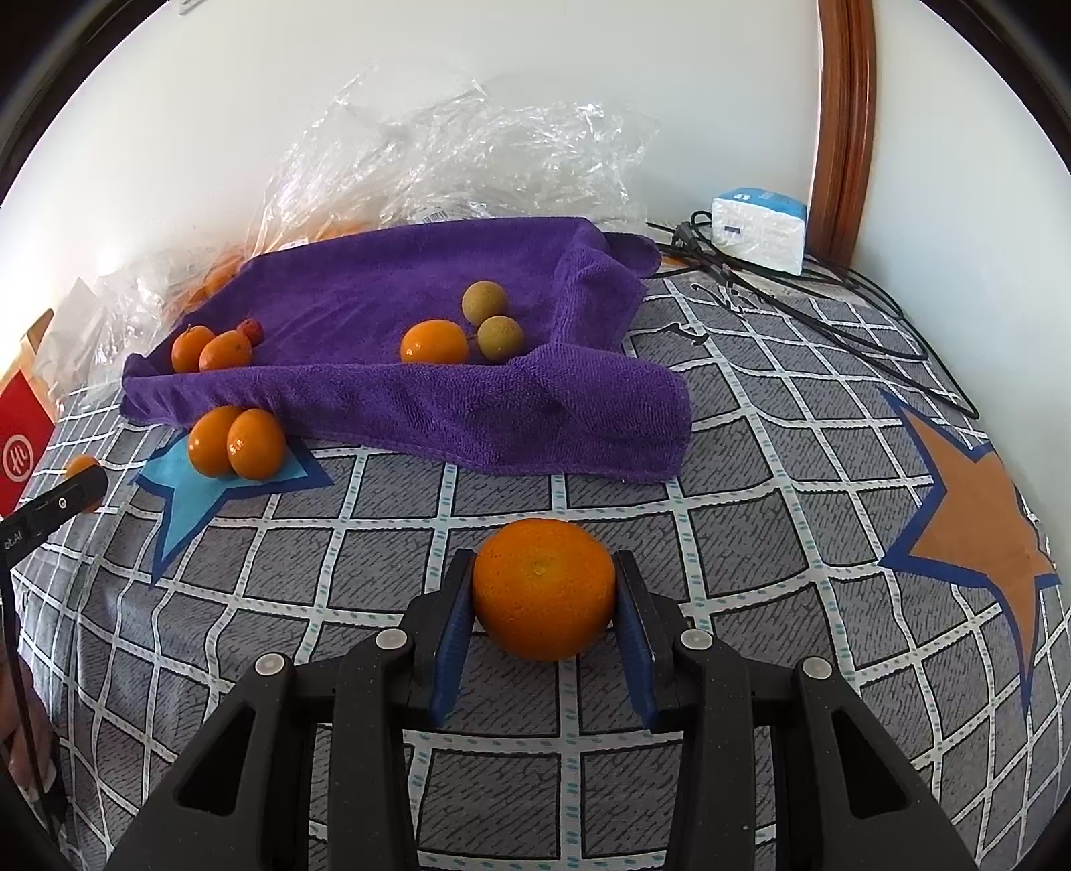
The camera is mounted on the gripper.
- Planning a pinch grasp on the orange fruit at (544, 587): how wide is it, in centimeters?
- 3.6 cm
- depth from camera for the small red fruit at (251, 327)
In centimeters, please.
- 23.8 cm
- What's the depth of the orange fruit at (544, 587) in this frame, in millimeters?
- 96 mm
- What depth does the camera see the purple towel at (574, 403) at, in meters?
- 0.141 m
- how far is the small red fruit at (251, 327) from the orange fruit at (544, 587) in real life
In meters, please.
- 0.287 m
